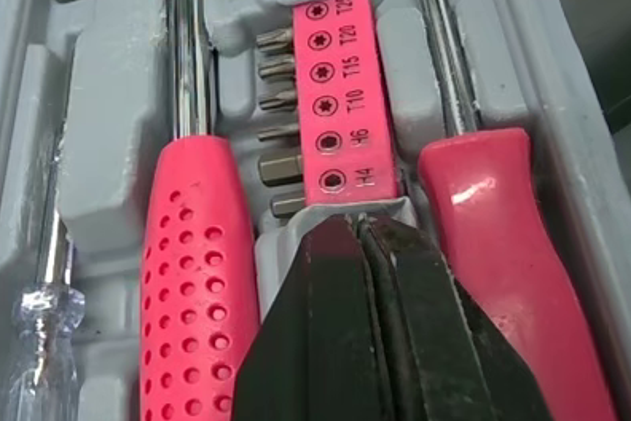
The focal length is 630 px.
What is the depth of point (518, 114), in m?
0.110
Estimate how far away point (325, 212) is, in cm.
10.7
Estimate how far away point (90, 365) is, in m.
0.111
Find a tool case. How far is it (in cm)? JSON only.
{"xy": [5, 53], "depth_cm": 13.5}
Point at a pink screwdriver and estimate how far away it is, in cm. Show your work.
Location: (199, 302)
Edges: (145, 249), (252, 249)
Apparent size = 252 - 145 = 107 px
True size ≈ 1.8 cm
Depth = focal length · true size / apparent size = 630 · 1.8 / 107 = 10.6 cm
